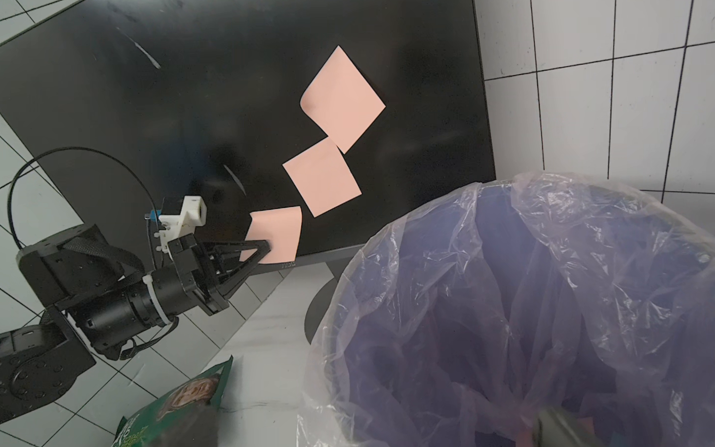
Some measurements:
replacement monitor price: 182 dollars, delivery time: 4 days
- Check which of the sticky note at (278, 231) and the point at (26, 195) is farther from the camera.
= point at (26, 195)
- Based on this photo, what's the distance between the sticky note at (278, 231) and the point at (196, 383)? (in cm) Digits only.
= 37.2
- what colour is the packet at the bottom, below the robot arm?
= the packet is green.
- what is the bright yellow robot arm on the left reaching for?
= the robot arm on the left is actually black, not yellow, and it's at one of the sticky notes.
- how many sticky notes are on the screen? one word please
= three
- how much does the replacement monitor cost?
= 182 dollars
